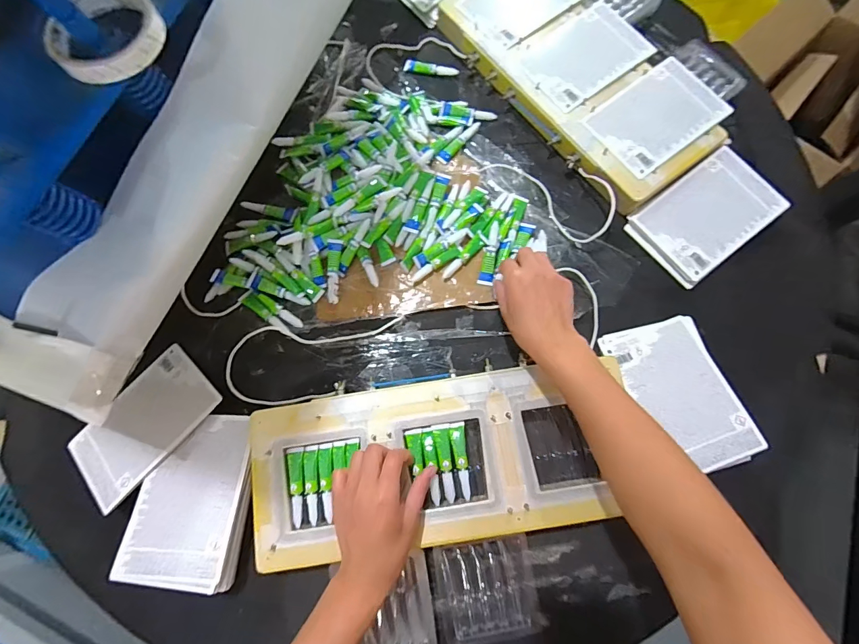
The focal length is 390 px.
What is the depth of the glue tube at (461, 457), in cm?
43.4
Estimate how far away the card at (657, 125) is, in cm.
52.5
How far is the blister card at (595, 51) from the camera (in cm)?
55.2
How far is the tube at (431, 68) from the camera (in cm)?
59.5
